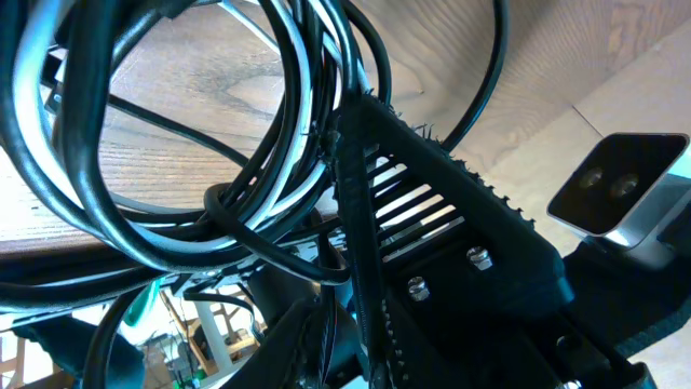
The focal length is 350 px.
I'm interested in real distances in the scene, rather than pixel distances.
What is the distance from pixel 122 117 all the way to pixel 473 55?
0.892ft

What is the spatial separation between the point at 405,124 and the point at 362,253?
4.2cm

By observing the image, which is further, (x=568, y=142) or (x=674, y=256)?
(x=568, y=142)

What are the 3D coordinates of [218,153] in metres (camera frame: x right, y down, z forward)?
(-0.087, -0.027, 0.235)

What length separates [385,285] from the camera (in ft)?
0.356

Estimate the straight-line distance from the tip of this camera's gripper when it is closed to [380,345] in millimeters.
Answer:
17

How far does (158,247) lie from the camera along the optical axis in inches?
3.34

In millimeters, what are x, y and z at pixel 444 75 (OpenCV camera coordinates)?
(84, -105, 307)

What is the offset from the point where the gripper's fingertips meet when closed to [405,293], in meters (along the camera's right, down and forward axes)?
(0.018, -0.004, 0.012)

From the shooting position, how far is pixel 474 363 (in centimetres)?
10.1

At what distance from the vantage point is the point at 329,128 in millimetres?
113

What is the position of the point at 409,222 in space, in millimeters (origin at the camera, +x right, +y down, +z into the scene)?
(20, 9, 113)

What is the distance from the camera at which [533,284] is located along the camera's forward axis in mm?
99

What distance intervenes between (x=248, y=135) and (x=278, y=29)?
136 millimetres

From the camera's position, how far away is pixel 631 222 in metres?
0.112

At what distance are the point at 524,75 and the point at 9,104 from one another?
0.459 metres

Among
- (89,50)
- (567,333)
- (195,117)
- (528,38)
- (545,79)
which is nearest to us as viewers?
(89,50)

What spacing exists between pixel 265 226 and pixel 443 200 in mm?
59

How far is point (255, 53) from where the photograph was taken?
180 millimetres

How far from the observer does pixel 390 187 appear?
0.375ft

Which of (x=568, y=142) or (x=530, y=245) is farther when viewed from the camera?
(x=568, y=142)

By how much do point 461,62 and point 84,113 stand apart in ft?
0.979

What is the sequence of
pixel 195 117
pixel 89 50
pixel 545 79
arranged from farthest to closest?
pixel 545 79, pixel 195 117, pixel 89 50

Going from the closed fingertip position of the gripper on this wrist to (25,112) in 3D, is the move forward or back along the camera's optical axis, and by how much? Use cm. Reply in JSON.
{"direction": "back", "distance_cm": 3.3}

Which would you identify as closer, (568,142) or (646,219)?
(646,219)

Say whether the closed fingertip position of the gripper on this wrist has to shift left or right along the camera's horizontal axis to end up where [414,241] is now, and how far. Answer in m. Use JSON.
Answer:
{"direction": "right", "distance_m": 0.022}

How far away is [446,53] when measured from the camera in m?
0.278
